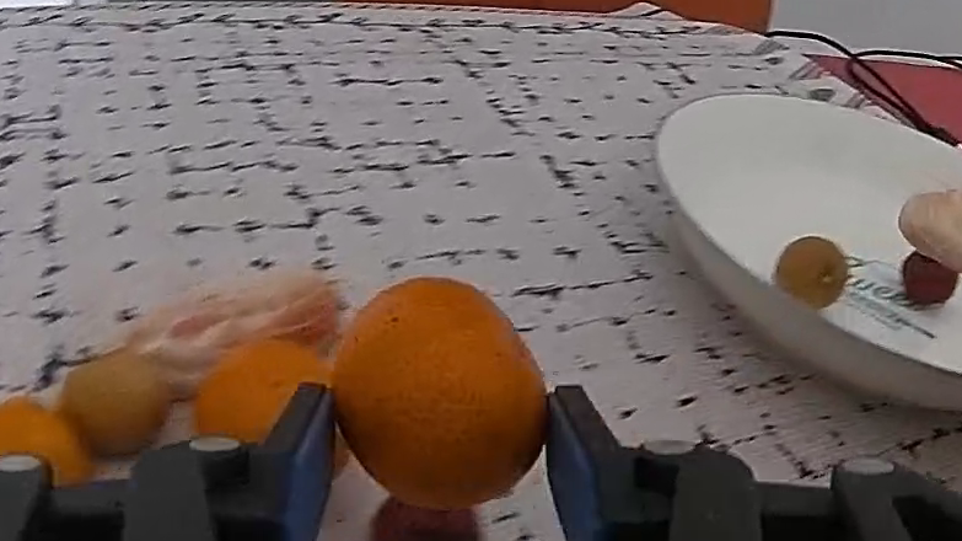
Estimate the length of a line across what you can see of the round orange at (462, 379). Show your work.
True size: about 3.2 cm
Edges: (348, 442), (526, 346)
Size in pixels = sqrt((526 - 348)^2 + (442 - 346)^2) = 202 px
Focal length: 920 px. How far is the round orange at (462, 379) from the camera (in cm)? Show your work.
Distance = focal length * true size / size in pixels = 920 * 3.2 / 202 = 14.6 cm
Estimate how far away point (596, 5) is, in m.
0.882
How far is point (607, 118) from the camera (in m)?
0.433
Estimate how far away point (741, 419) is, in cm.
25.7
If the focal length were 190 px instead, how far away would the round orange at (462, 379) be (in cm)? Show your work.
Distance = focal length * true size / size in pixels = 190 * 3.2 / 202 = 3.0 cm
